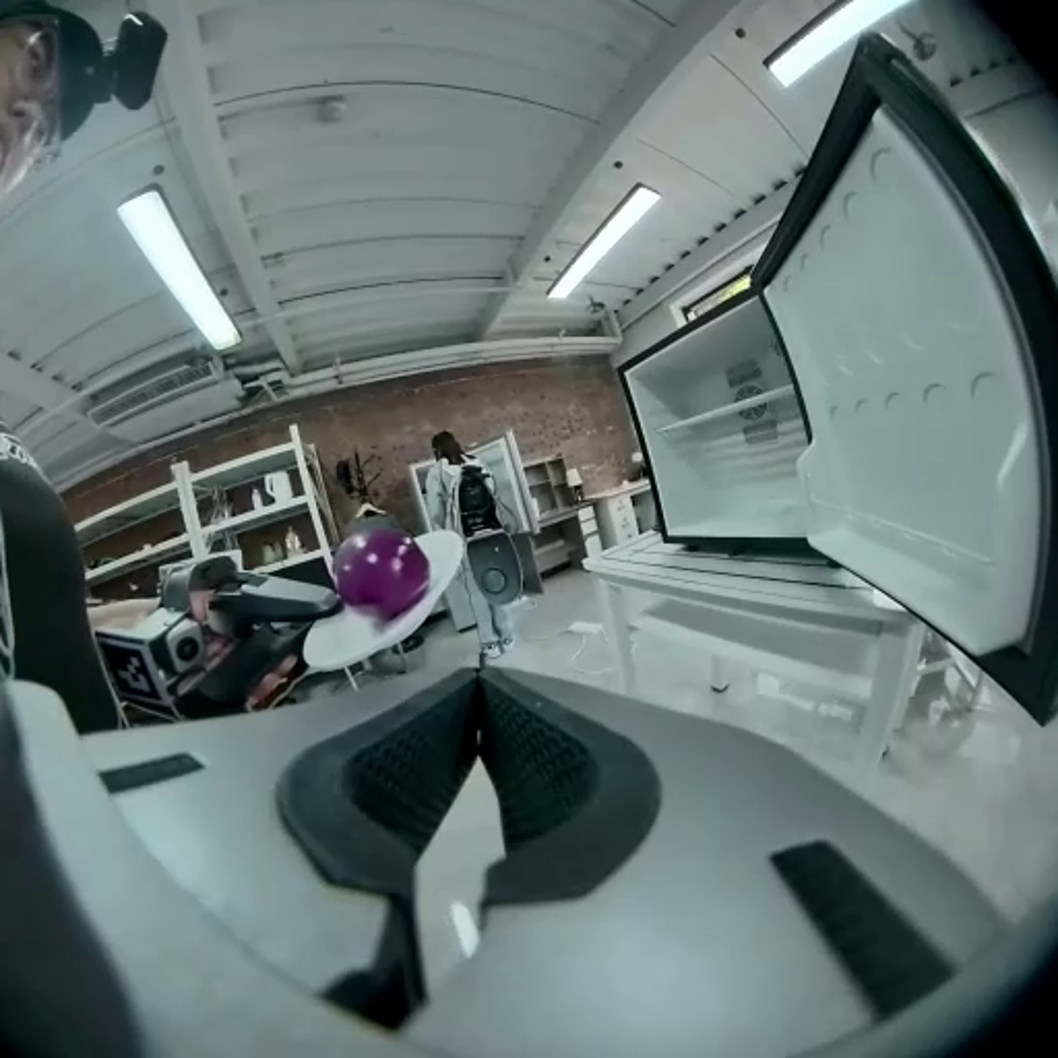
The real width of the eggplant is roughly 5 cm.
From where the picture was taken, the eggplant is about 14 cm away.
